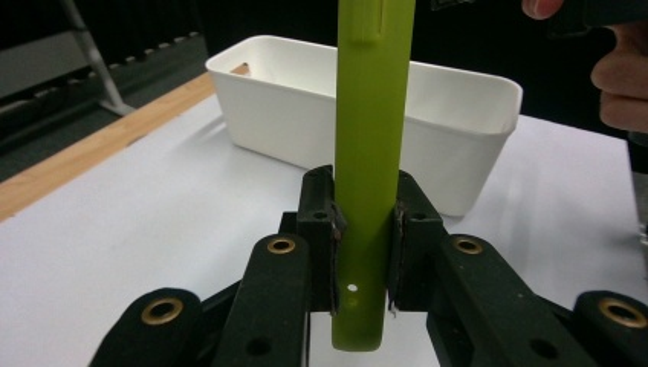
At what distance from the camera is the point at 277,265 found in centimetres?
6.7

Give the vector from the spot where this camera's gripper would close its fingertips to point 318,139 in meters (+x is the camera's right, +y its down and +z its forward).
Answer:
(-0.015, -0.048, 0.190)

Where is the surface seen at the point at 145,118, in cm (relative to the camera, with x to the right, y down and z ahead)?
(-25.2, -9.3, 46.8)

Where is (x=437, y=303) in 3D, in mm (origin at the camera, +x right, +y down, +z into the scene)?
(26, 27, 75)

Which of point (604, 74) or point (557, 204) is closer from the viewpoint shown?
point (604, 74)

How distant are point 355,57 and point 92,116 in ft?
6.61

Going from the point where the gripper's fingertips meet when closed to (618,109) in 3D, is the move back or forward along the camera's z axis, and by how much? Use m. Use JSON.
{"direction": "forward", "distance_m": 0.051}

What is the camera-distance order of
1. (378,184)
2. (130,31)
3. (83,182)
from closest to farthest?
1. (378,184)
2. (83,182)
3. (130,31)

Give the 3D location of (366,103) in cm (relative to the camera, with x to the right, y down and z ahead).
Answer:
(0.9, -1.8, 7.5)

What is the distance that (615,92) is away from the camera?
0.534 feet

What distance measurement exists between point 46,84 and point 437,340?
232.0 centimetres

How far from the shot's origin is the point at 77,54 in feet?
4.86

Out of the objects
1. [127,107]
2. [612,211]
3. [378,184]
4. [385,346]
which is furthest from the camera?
[127,107]

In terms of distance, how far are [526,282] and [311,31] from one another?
113.0 cm

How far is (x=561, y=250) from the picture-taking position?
0.885ft

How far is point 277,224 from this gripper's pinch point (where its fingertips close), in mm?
190

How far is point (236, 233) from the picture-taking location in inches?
11.30

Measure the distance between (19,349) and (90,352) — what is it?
0.05 meters

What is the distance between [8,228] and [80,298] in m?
0.12

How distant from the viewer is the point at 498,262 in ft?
0.22

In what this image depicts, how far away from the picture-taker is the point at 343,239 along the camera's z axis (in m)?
0.09

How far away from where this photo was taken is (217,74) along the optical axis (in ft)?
1.01

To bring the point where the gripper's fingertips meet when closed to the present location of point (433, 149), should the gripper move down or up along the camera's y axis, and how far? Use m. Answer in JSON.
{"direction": "up", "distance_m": 0.034}

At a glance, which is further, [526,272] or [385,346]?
[526,272]

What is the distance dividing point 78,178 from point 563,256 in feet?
1.52

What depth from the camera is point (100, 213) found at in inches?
12.09

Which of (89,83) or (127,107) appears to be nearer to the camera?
(127,107)
